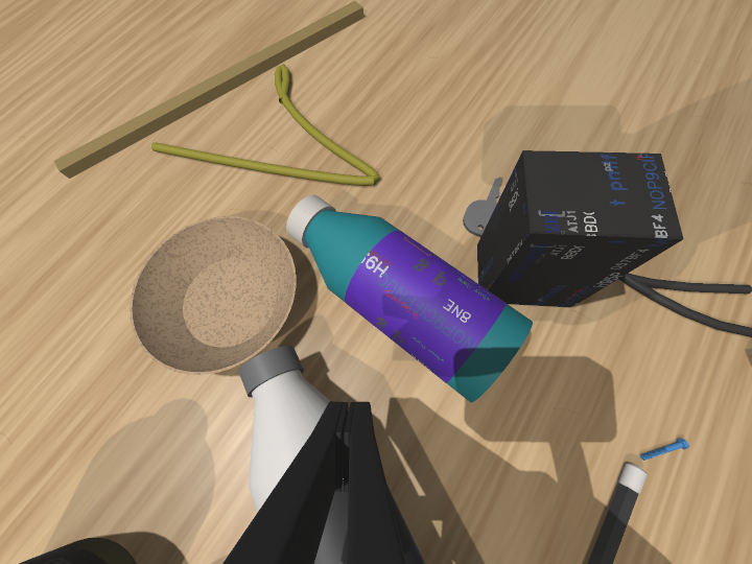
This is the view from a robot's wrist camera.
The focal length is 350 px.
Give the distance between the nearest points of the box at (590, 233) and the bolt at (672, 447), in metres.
0.082
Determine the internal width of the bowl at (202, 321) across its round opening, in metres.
0.095
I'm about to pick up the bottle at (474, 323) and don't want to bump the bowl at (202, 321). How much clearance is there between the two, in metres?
0.005
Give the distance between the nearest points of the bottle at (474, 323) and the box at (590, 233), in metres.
0.004
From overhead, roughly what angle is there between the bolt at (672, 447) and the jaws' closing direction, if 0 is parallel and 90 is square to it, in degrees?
17
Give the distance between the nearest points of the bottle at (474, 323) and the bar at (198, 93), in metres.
0.158
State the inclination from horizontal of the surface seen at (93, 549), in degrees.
89
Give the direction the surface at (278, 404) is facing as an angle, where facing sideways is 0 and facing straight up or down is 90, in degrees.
66
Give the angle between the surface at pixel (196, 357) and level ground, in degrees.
50
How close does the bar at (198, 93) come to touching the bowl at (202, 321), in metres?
0.120
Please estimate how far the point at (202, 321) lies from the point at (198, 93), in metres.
0.192
